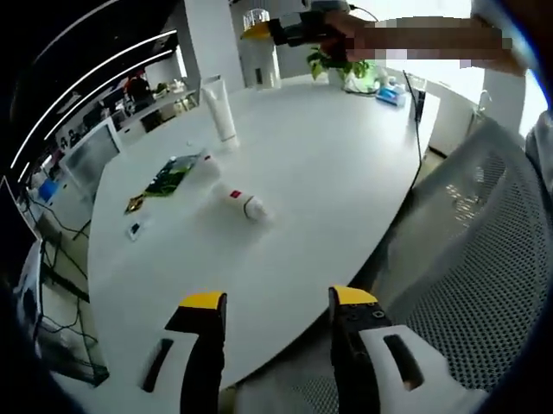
I want the one farther from the camera, the green packet seen at (168, 177) or the potted plant seen at (346, 69).
the potted plant
How far does the camera sit from the tall white tube seen at (219, 108) in m? A rough figure will do.
0.36 m
Ranking the surface at (375, 319) and the surface at (213, 250) by distance from the camera, which comes out farther?
the surface at (213, 250)
What is the depth value of the surface at (283, 277) in m? A rough figure will do.
0.22 m
Please tell me the depth of the surface at (249, 315) as seen from the camera. (in m) A rough figure will do.
0.19 m
Any idea how far the potted plant seen at (346, 69) is from the green packet seen at (168, 177) in m? A rough figure will do.
0.97 m
